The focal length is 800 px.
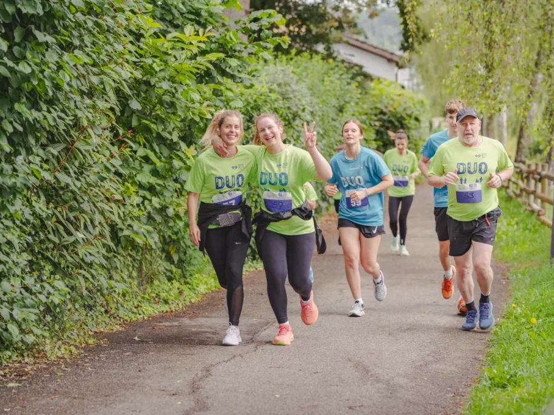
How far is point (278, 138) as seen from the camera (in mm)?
6699

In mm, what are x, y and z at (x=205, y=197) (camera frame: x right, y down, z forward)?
(-620, -87, 6855)

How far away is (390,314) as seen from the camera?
816cm

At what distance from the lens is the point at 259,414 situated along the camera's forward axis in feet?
15.9

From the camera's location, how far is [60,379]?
565 centimetres

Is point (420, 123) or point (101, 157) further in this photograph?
point (420, 123)

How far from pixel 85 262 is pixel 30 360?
102 cm

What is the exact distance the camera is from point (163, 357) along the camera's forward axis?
20.8 ft

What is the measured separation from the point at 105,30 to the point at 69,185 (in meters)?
1.37

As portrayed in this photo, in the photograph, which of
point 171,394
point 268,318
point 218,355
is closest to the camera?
point 171,394

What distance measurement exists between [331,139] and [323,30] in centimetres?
885

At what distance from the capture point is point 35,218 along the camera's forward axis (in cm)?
602

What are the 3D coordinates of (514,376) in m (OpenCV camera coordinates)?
(1.61, 1.15, 5.38)

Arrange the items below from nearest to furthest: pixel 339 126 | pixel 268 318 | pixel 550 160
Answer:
pixel 268 318 → pixel 339 126 → pixel 550 160

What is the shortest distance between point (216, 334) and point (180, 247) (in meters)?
1.89

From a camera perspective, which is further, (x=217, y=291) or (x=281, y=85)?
(x=281, y=85)

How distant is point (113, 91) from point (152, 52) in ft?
3.00

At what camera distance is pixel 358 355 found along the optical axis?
250 inches

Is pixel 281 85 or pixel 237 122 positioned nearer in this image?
pixel 237 122

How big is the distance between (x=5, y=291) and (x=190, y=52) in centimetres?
312

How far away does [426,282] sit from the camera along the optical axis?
1024cm

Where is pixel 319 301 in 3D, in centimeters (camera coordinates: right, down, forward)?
(48, 107, 902)

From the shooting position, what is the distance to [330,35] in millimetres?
25570
